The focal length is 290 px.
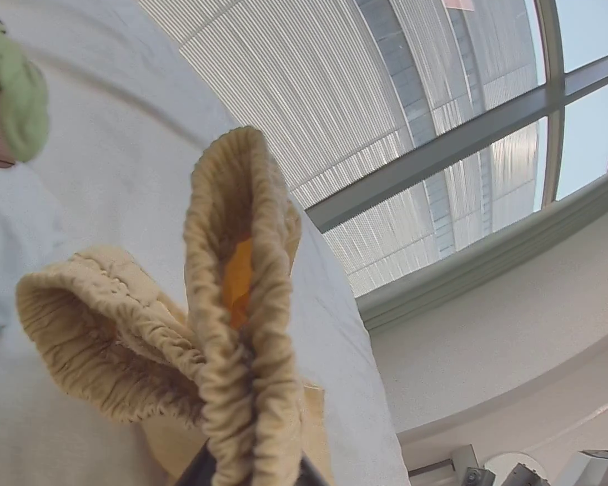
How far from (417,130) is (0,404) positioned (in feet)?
5.383

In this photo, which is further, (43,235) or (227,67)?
(227,67)

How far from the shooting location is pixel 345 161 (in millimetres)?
1429

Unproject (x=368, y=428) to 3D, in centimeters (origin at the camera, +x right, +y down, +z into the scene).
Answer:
(18.1, 45.5, 64.0)

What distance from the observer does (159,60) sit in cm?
53.0

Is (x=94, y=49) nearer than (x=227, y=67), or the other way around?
(x=94, y=49)

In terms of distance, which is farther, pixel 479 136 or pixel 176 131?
pixel 479 136

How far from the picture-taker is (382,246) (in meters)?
1.755

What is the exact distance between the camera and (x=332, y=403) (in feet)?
1.582

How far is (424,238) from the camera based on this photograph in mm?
1787

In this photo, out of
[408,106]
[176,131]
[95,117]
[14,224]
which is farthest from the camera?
[408,106]

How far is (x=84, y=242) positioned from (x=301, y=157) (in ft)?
4.063

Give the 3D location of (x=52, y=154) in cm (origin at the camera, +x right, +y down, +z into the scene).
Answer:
(-20.6, -8.5, 18.4)

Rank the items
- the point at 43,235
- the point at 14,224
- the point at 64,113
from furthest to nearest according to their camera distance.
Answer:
the point at 64,113 > the point at 43,235 > the point at 14,224

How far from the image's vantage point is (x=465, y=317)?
1.950 m

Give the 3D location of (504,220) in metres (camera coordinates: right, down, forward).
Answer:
(1.374, -0.187, 1.839)

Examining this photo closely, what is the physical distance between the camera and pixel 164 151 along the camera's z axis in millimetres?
365

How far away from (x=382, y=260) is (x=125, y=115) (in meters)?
1.700

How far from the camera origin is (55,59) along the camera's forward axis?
222 mm

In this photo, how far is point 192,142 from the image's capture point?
47.1 cm

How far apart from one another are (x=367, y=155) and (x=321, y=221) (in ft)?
1.334

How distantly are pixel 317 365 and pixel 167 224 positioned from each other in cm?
37.7

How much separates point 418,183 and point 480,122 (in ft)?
1.574
